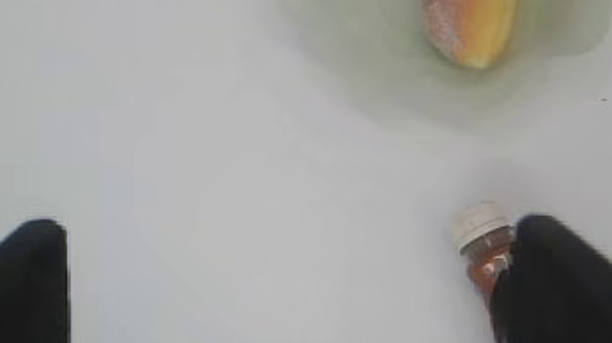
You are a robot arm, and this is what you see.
What's the remaining forward stroke to the white cap? -> 32.5 centimetres
What left-right shift would put the TCP in line with the white cap? -> Right by 11.7 centimetres
